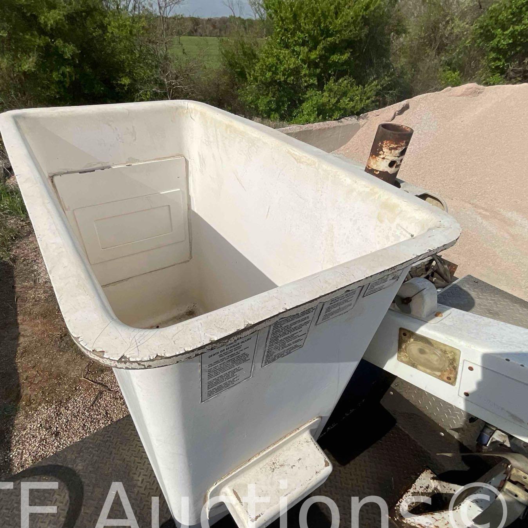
Ranking point column 444, row 472 and the white warning label at pixel column 226, row 366 by depth, the farther comes out as point column 444, row 472.
The depth at point column 109, row 355 is 0.6 m.
Taking depth into account, the rusted metal plate at pixel column 428, row 355 and the rusty metal pipe at pixel column 388, row 151 are 0.6 m apart.
The rusted metal plate at pixel column 428, row 355 is at a depth of 1.0 m.
